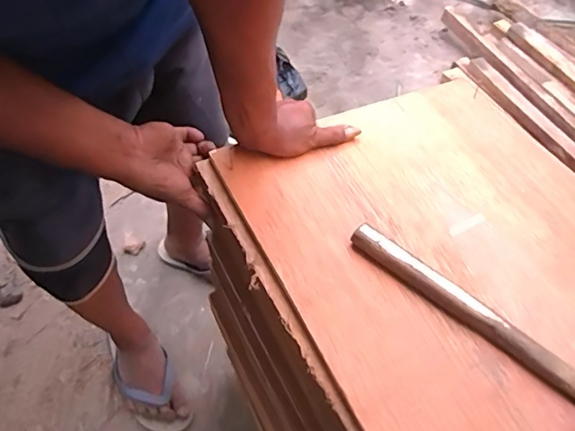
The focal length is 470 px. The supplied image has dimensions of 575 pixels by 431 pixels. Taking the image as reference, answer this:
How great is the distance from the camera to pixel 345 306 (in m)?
0.45

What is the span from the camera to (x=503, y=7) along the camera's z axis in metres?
1.77

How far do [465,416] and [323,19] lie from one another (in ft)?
5.41

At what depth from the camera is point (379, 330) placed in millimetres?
435

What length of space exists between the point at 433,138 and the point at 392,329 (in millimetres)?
291

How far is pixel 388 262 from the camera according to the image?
46.6 cm

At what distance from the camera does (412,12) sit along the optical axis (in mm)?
1827

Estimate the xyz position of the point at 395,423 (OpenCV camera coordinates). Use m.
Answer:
(0.090, 0.172, 0.382)

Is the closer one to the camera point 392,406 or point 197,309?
point 392,406

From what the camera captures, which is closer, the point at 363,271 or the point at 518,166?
the point at 363,271

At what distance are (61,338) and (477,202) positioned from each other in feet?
2.87

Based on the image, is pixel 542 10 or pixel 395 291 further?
pixel 542 10

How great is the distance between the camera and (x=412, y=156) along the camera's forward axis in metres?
0.58

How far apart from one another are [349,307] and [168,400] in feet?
2.02

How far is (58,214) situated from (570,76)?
1534 millimetres

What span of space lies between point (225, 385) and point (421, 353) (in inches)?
25.79

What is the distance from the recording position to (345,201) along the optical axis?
20.99 inches

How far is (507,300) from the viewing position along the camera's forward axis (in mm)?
454

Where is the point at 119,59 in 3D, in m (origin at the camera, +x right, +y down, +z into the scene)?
(-0.189, -0.177, 0.542)

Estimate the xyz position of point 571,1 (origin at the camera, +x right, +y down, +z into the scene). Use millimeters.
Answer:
(1173, -885, 1826)

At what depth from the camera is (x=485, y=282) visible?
46.7 cm

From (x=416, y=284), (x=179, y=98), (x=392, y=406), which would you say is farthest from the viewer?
(x=179, y=98)

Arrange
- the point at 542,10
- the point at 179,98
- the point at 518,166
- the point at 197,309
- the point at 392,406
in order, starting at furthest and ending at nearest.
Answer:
the point at 542,10
the point at 197,309
the point at 179,98
the point at 518,166
the point at 392,406
